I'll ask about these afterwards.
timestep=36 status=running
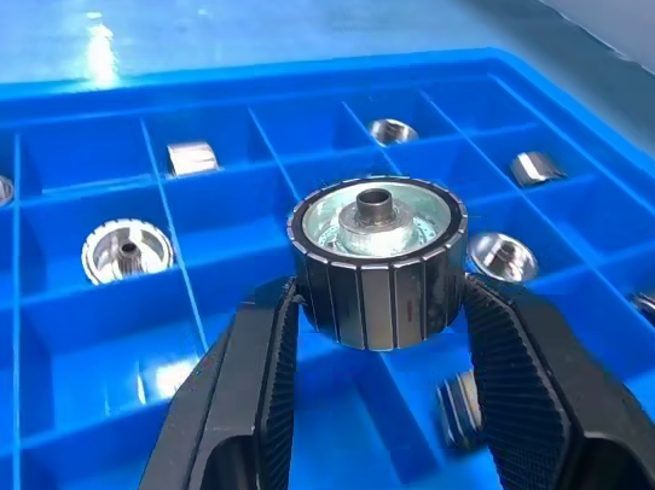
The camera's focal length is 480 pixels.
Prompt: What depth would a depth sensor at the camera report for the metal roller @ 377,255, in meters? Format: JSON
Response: {"answer_m": 0.09}

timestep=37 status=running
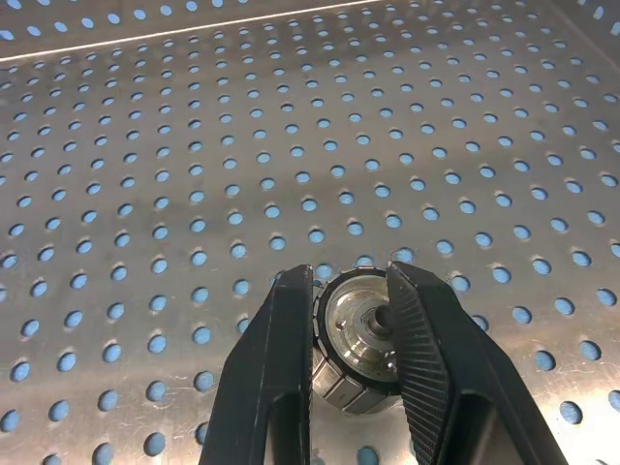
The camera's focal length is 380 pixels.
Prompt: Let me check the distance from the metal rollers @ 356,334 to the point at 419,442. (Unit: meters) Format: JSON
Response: {"answer_m": 0.03}

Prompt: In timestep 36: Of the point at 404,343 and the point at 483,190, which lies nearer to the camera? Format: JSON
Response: {"answer": "point at 404,343"}

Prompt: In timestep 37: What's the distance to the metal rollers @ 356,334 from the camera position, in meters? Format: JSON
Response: {"answer_m": 0.10}

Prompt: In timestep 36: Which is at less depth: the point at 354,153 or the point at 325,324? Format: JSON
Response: {"answer": "point at 325,324"}

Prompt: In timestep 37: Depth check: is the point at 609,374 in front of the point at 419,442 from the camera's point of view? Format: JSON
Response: {"answer": false}

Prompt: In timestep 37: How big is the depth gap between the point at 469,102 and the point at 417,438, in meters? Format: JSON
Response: {"answer_m": 0.15}

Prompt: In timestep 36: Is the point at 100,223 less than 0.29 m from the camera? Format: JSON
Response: {"answer": true}

